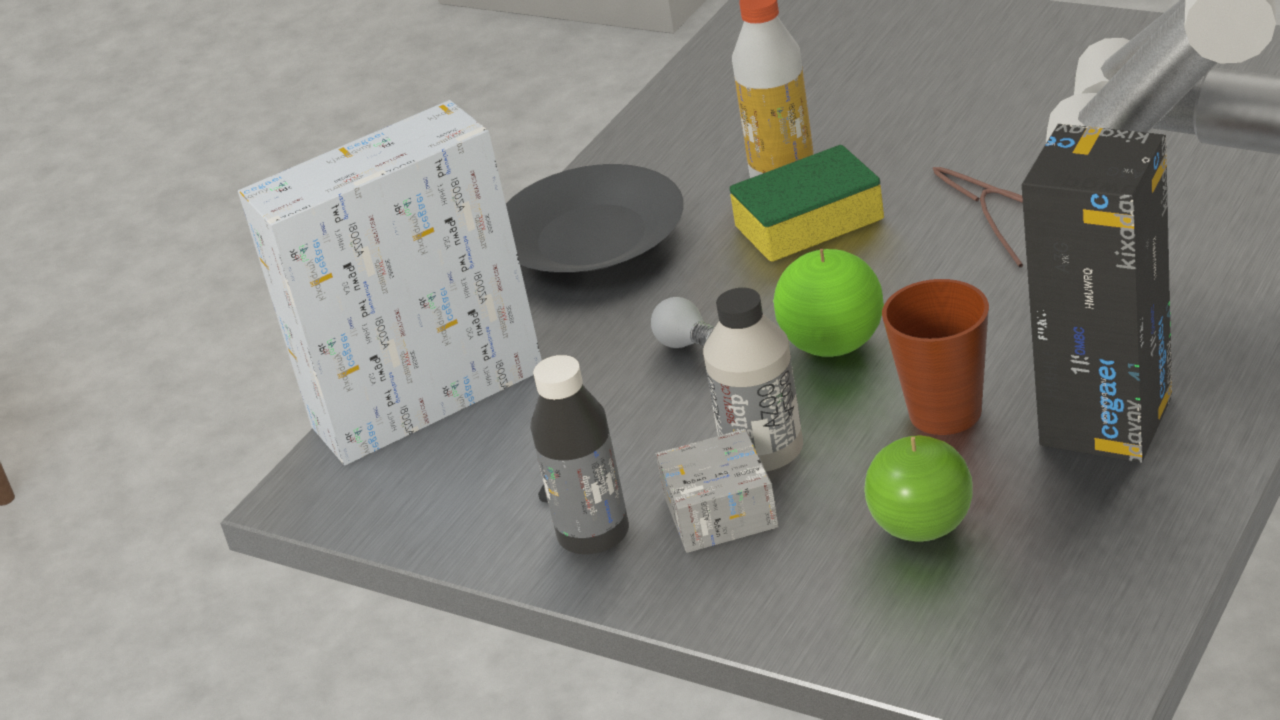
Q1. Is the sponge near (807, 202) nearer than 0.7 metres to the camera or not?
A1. no

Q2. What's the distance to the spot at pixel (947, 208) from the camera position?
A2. 1.78 metres

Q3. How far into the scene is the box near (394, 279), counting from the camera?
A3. 1.58 metres

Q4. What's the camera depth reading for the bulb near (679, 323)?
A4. 1.66 metres

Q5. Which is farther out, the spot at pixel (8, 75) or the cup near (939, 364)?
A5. the spot at pixel (8, 75)

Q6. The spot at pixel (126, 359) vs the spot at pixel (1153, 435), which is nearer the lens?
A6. the spot at pixel (1153, 435)

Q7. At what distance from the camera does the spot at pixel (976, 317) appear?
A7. 1.54 metres

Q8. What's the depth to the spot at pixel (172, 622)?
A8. 2.88 metres

